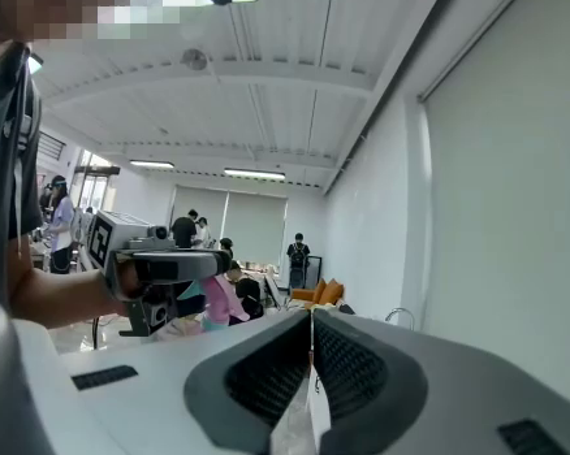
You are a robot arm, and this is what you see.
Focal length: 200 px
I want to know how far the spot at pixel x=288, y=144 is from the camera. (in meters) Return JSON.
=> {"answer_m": 2.94}
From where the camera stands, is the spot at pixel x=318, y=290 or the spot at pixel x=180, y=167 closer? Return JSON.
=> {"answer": "spot at pixel x=318, y=290"}
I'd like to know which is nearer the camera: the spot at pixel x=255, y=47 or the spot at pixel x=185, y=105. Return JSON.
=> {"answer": "spot at pixel x=255, y=47"}
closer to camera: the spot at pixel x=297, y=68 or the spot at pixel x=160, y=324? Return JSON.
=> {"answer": "spot at pixel x=160, y=324"}
